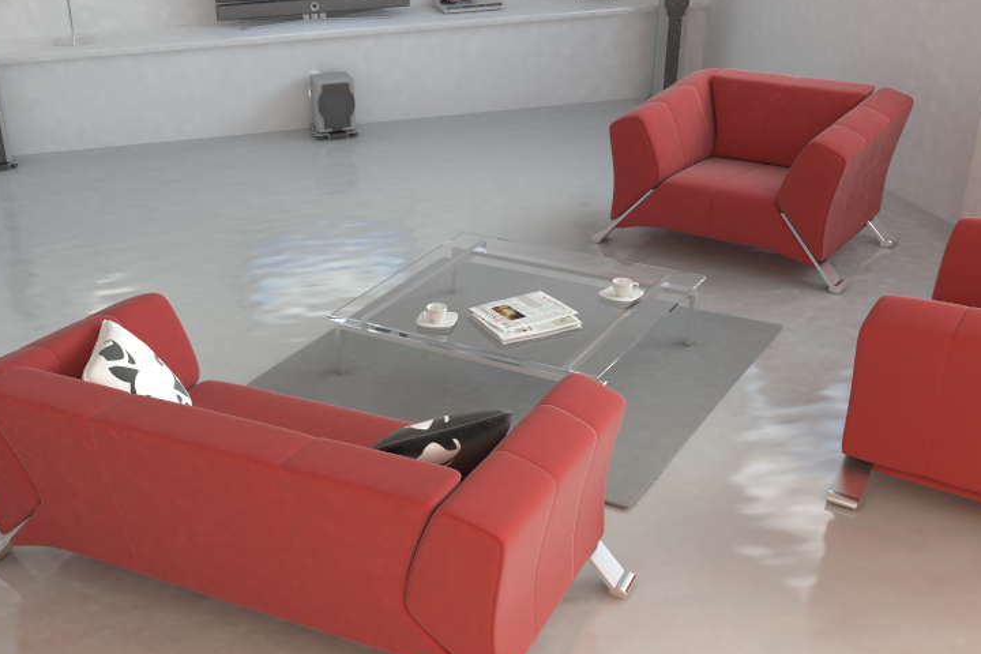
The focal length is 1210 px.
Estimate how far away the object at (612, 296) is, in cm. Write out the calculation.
Edge pixels: (599, 295), (645, 290)
Actual size ≈ 18.4 cm
Size in the image = sqrt((645 - 599)^2 + (295 - 290)^2) = 46 px
Depth = focal length * actual size / size in the image = 1210 * 18.4 / 46 = 484.0 cm
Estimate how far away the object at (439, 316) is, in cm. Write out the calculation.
Edge pixels: (417, 316), (458, 316)
Actual size ≈ 15.8 cm
Size in the image = 458 - 417 = 41 px
Depth = focal length * actual size / size in the image = 1210 * 15.8 / 41 = 466.3 cm
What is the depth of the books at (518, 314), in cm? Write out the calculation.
Edge pixels: (468, 309), (581, 325)
Actual size ≈ 44.2 cm
Size in the image = sqrt((581 - 468)^2 + (325 - 309)^2) = 114 px
Depth = focal length * actual size / size in the image = 1210 * 44.2 / 114 = 469.1 cm
